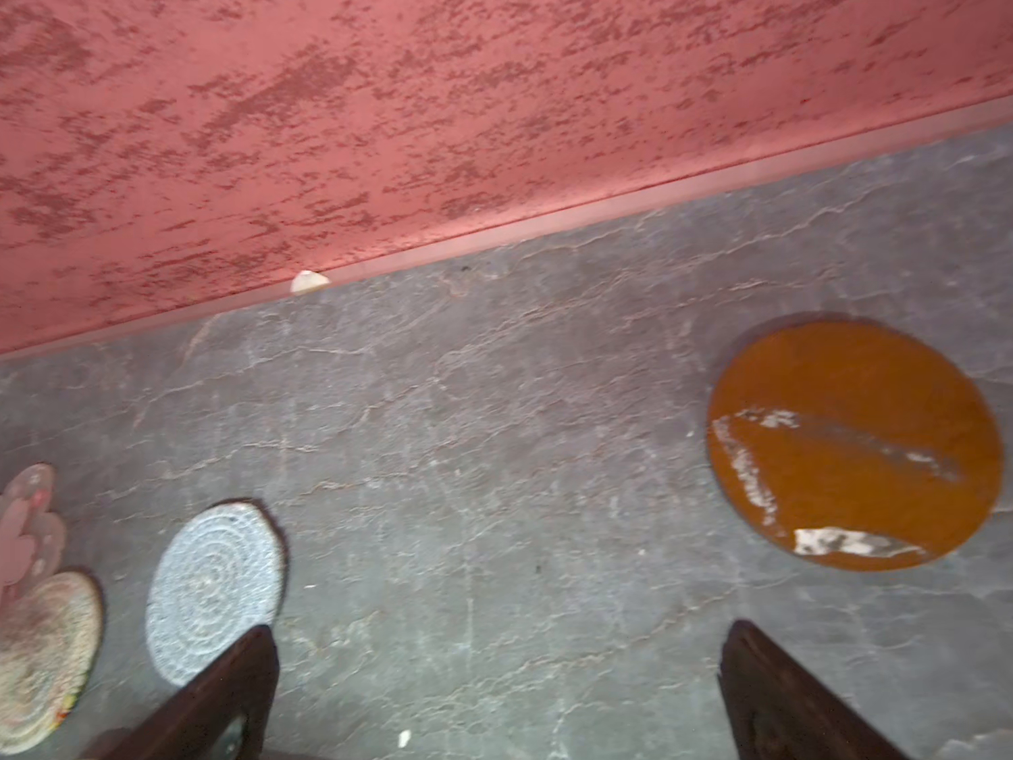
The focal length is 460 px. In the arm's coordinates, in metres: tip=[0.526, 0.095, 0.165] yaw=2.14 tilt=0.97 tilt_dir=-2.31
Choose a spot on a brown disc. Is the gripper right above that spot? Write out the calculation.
Brown disc: at (853, 440)
Going straight down, the gripper lands at: (595, 639)
Offset right in the picture: about 0.124 m
Offset up in the picture: about 0.074 m
Picture right, in the arm's axes = (cos(yaw), sin(yaw)) = (cos(2.14), sin(2.14)) = (-0.539, 0.842)
Picture up, in the arm's axes = (-sin(yaw), cos(yaw)) = (-0.842, -0.539)
Move = offset right * picture right + offset up * picture up = 0.124 * (-0.539, 0.842) + 0.074 * (-0.842, -0.539) = (-0.129, 0.065) m
Target = tip + move = (0.526, 0.095) + (-0.129, 0.065) = (0.397, 0.160) m
Length of the move = sqrt((-0.129)^2 + 0.065^2) = 0.144 m
Lined up (within 0.02 m)? 0.144 >= 0.02, so no
